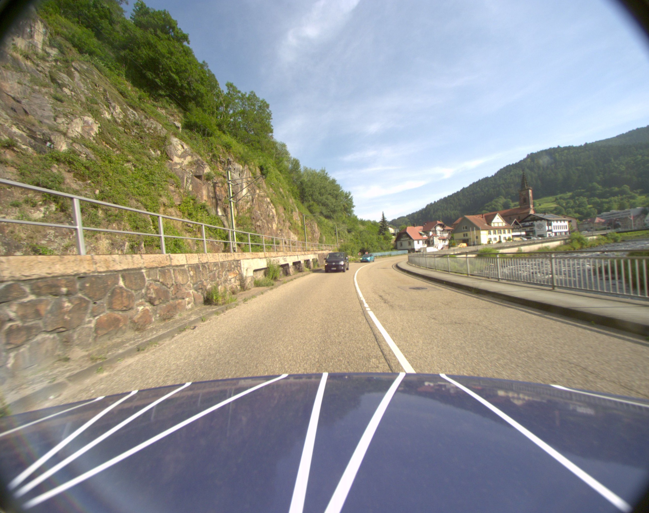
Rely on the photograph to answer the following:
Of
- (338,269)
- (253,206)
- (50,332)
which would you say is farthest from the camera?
(253,206)

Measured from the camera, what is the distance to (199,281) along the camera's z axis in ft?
23.5

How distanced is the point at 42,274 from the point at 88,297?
2.35ft

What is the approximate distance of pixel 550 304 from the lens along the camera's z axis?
6163 millimetres

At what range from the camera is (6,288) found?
9.50ft

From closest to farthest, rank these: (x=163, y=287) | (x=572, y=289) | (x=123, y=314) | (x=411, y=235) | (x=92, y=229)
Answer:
(x=123, y=314) < (x=163, y=287) < (x=572, y=289) < (x=92, y=229) < (x=411, y=235)

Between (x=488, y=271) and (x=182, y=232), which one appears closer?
(x=488, y=271)

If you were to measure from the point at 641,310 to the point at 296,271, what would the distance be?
19300 millimetres

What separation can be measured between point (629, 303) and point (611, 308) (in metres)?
0.31

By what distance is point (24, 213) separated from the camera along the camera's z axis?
914 centimetres

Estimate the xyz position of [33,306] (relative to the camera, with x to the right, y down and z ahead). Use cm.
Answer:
(-400, 64, 312)

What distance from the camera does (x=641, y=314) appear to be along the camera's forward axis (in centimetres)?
485

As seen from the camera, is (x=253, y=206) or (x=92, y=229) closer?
(x=92, y=229)

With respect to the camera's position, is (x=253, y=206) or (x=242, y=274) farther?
(x=253, y=206)

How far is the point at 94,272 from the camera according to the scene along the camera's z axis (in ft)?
13.2

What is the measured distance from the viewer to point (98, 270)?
13.4 feet

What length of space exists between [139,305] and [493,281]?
40.7 feet

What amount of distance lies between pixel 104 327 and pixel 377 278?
14.7 m

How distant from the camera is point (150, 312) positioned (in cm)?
511

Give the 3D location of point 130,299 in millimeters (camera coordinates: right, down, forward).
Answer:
(-4031, 832, 4706)

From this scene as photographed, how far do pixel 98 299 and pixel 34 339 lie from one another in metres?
0.98

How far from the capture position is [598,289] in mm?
5900

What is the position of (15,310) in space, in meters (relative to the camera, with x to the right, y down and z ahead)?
(-4.01, 0.66, 2.94)
